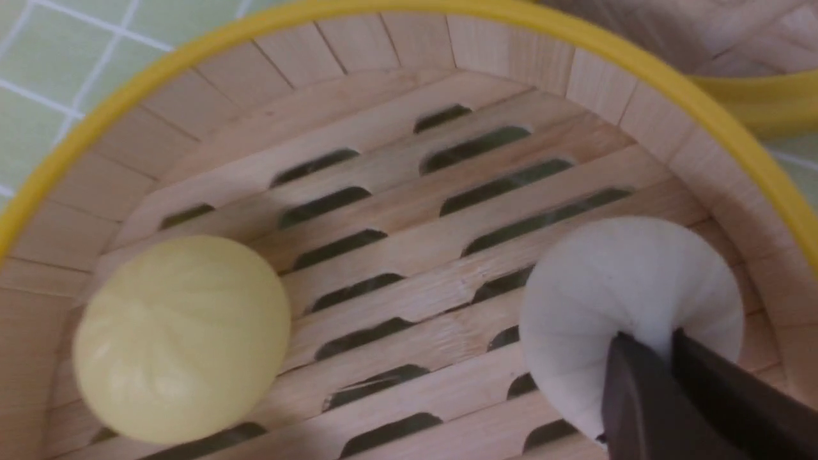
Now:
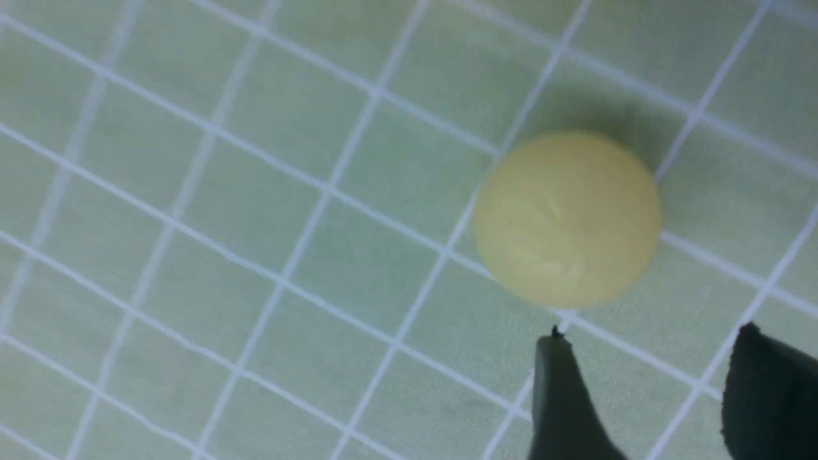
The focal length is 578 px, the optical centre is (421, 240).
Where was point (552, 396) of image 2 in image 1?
on the gripper
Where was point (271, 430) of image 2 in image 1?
out of view
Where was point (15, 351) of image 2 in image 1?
out of view
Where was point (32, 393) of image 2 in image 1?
out of view
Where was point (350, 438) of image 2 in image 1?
out of view
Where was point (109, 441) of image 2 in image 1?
out of view
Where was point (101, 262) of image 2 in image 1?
out of view
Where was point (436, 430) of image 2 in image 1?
out of view
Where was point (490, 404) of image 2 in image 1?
out of view
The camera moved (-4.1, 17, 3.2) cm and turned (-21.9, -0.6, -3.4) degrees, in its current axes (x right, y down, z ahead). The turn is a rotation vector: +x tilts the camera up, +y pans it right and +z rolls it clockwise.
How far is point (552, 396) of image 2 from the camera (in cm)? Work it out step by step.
In image 1: it moves with the camera, so can't triangulate
Depth by eye ≈ 9.2 cm
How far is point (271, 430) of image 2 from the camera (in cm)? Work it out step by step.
In image 1: out of view, so can't triangulate
Depth by eye ≈ 22.3 cm
